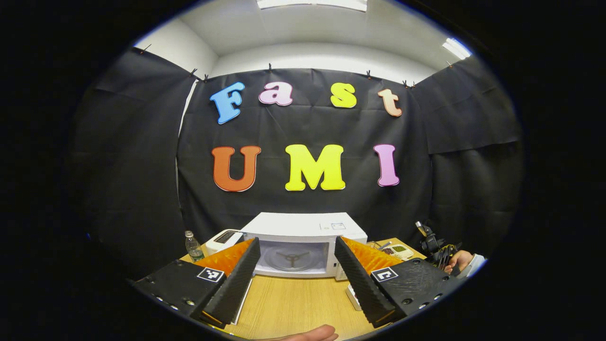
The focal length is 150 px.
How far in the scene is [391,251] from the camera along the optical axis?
53.3 centimetres

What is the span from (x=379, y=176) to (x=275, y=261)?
0.732 meters

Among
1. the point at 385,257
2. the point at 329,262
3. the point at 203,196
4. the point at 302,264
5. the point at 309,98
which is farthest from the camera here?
the point at 309,98

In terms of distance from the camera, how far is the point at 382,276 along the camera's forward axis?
0.059 meters

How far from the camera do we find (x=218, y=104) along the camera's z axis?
0.799 meters

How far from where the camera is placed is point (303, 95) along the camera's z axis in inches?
33.75

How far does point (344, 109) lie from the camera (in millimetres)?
861

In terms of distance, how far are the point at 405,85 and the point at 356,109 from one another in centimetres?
67.1

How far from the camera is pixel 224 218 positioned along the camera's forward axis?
0.760 m

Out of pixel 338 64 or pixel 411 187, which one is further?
pixel 338 64

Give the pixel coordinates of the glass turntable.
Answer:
[291,258]

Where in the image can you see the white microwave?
[303, 227]

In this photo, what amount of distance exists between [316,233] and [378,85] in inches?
48.11

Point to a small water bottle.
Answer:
[193,246]

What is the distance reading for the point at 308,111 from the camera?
0.855 m

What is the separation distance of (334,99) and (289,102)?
29.7 cm

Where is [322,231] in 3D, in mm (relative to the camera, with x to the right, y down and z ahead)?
(65, 207, 435)

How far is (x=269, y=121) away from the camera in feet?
2.736

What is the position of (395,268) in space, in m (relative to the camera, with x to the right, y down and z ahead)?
(0.060, 0.069, 0.063)

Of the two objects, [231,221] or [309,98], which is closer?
[231,221]
